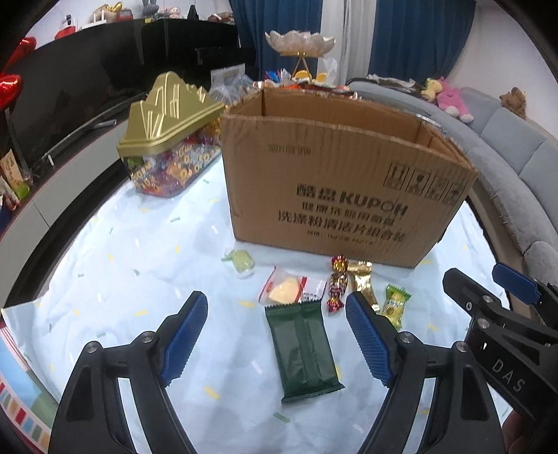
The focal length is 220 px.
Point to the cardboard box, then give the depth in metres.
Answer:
(345, 182), 0.164 metres

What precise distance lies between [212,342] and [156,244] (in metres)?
0.151

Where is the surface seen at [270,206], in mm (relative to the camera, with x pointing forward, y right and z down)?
(202, -6, -29)

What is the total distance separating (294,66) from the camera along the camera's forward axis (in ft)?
6.039

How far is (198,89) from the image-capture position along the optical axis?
317 mm

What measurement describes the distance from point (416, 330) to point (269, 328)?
15.7cm

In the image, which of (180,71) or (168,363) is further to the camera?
(180,71)

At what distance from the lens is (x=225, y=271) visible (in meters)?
0.227

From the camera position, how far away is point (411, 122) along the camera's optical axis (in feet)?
0.718

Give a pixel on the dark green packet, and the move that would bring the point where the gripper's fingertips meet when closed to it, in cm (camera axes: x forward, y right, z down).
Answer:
(301, 349), offset (3.2, 2.1, 6.0)

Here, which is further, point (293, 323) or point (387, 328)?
point (293, 323)

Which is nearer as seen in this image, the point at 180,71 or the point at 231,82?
the point at 231,82

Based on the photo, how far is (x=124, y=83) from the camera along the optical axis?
3.107 ft

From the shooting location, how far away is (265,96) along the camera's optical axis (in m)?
0.242

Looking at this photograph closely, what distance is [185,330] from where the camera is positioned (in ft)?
0.267

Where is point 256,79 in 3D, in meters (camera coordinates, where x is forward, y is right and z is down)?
(1.980, -0.235, -1.824)

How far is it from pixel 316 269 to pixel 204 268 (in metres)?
0.124

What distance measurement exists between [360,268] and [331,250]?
0.126ft

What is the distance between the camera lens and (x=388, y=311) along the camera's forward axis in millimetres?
187
